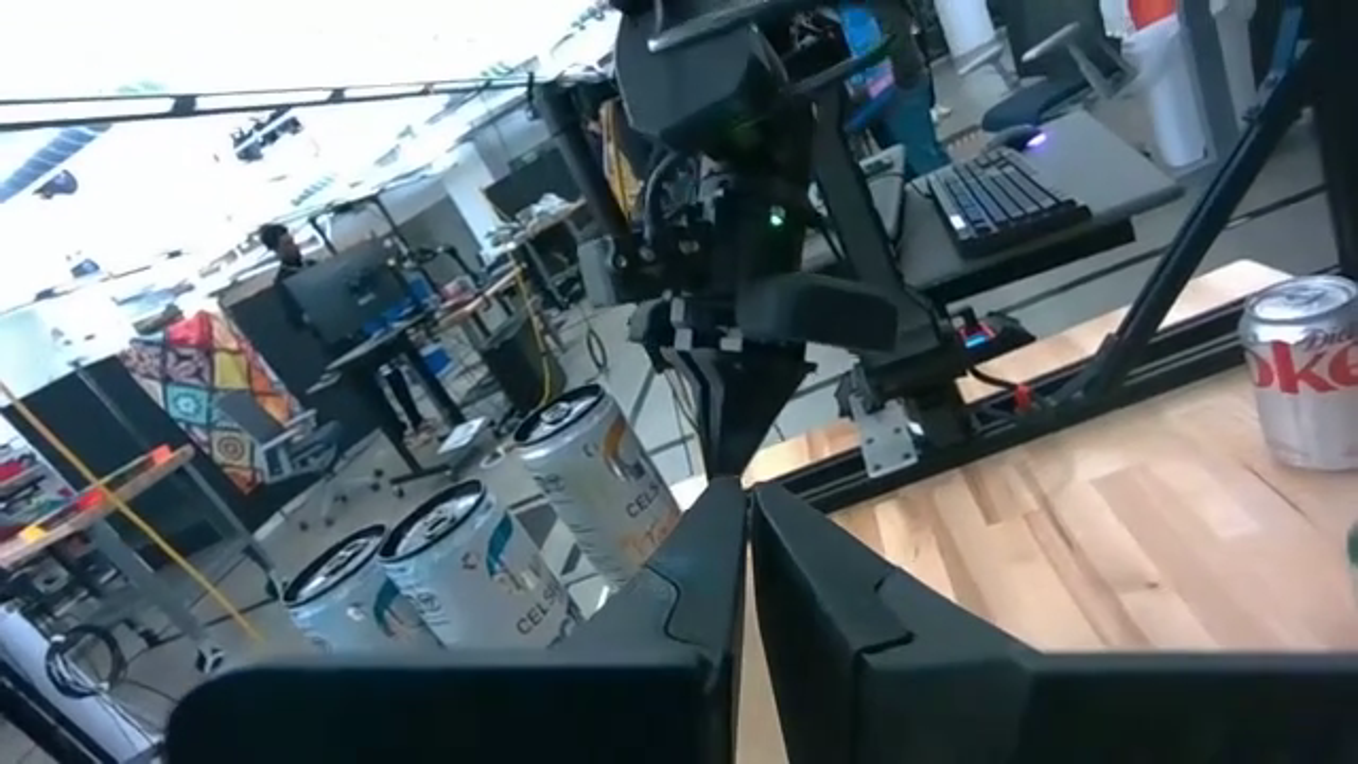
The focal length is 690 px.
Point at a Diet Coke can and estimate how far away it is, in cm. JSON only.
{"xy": [1306, 366], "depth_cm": 43.1}
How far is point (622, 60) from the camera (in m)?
0.28
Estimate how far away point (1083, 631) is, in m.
0.45
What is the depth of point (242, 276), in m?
4.62
